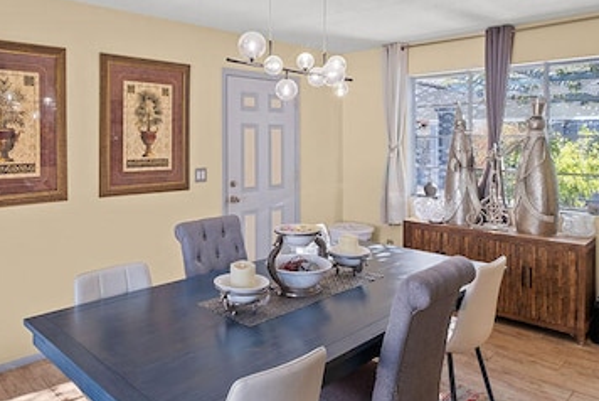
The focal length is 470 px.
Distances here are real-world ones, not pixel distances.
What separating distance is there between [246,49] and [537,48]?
3.10m

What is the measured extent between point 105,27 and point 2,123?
1.03 m

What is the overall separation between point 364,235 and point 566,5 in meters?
2.70

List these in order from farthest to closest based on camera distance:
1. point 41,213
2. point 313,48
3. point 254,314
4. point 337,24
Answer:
point 313,48
point 337,24
point 41,213
point 254,314

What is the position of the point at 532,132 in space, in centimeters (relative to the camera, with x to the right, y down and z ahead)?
(183, -57, 395)

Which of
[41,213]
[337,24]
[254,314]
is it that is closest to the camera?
[254,314]

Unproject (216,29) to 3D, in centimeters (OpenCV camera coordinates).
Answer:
(-76, -155, 409)

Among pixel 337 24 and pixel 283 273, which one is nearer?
pixel 283 273

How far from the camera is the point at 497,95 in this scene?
14.1 feet

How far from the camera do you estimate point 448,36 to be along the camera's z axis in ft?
14.9

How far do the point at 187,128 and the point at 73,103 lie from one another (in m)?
1.02

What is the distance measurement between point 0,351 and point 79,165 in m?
1.30

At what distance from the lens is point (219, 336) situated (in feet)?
5.91

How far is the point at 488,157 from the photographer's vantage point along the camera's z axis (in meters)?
4.38

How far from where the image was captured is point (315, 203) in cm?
538

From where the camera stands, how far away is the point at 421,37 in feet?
15.2

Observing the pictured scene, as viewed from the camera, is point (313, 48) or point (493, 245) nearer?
point (493, 245)

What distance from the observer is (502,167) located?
4.38 meters

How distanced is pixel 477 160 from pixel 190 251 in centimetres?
295

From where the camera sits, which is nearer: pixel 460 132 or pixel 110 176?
pixel 110 176

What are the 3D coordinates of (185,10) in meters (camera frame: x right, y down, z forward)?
(-0.88, -1.47, 3.45)

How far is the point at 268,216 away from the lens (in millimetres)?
4862

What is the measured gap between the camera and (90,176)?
337 centimetres
